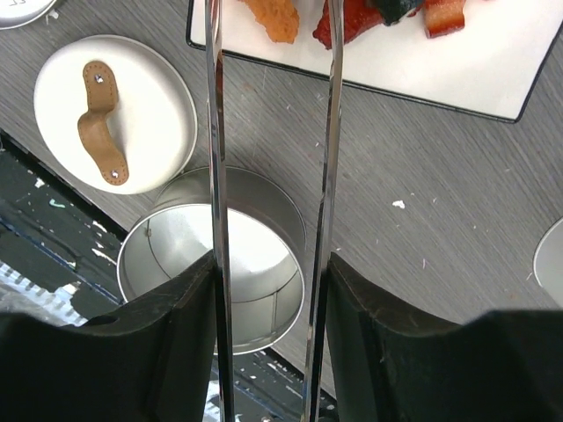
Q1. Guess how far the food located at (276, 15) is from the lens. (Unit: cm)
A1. 18.8 cm.

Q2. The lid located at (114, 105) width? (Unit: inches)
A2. 4.2 in.

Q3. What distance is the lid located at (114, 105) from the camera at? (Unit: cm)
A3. 22.0 cm.

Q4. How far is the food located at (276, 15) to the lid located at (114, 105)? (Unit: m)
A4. 0.116 m.

